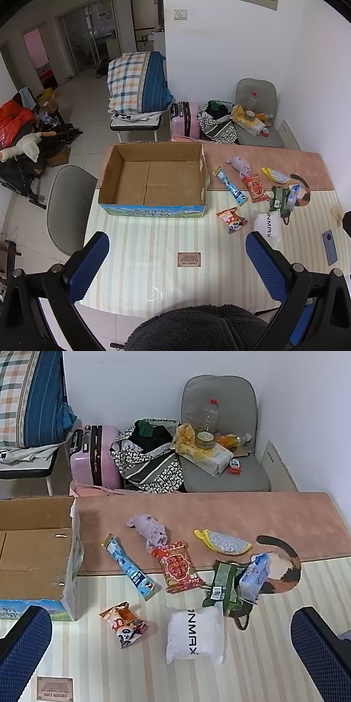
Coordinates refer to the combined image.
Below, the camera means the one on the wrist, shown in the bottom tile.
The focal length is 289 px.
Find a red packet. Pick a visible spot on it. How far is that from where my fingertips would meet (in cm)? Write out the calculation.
Where the fingertips would meet: at (173, 604), depth ≈ 12.9 cm
Red packet: at (176, 566), depth ≈ 60.8 cm
Ahead = object depth - fingertip depth = 60.8 - 12.9 = 47.9 cm
Right of the fingertips ≈ 1.3 cm
Down from the fingertips ≈ 5.2 cm
Distance = sqrt(ahead^2 + right^2 + down^2) = sqrt(47.9^2 + 1.3^2 + 5.2^2) = 48.2 cm
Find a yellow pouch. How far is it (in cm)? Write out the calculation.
Pixel: (222, 541)
Edge pixels: (194, 536), (248, 551)
Size in the image = sqrt((248 - 194)^2 + (551 - 536)^2) = 56 px
Real size ≈ 13.3 cm
Depth = focal length * real size / size in the image = 289 * 13.3 / 56 = 68.6 cm
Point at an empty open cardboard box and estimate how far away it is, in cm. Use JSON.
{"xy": [10, 557], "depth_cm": 59.7}
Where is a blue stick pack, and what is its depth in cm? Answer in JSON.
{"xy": [129, 566], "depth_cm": 59.8}
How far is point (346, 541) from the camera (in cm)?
72.3
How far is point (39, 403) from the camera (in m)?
1.146
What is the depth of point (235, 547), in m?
0.653
